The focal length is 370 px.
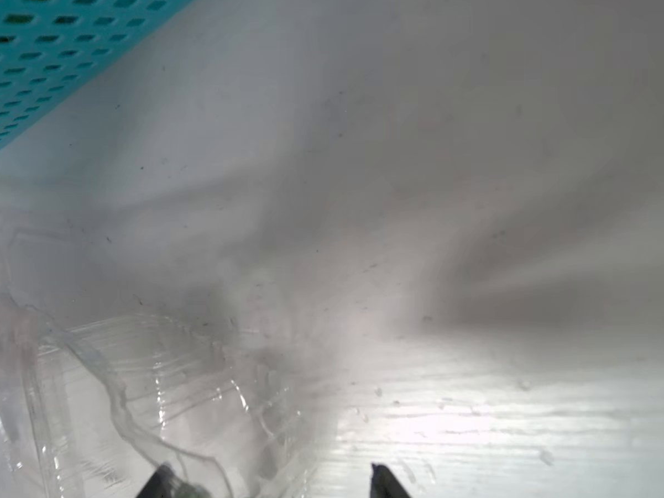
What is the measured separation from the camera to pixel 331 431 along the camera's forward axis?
0.15m

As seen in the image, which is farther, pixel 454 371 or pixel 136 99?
pixel 136 99

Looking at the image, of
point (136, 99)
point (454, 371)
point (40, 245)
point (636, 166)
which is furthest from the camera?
point (40, 245)

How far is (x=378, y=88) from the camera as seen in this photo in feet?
0.38

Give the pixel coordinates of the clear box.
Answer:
(148,375)

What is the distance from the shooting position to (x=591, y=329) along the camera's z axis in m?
0.11

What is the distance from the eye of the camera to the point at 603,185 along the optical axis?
0.10m

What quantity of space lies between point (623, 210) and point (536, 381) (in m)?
0.05

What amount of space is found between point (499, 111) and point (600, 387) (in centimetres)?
7.5

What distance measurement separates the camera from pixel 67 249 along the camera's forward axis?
188 millimetres

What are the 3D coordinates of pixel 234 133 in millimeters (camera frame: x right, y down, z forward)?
(-36, -39, 135)

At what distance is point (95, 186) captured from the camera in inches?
6.63

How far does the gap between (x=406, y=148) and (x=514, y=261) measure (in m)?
0.04

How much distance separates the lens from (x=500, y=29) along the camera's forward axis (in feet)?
0.34

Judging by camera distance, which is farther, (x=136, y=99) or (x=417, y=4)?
(x=136, y=99)

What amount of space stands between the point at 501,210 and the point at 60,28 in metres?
0.14

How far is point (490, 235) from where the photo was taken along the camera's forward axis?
114 mm

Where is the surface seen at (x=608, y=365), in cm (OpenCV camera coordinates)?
(7.2, 2.9, 11.1)
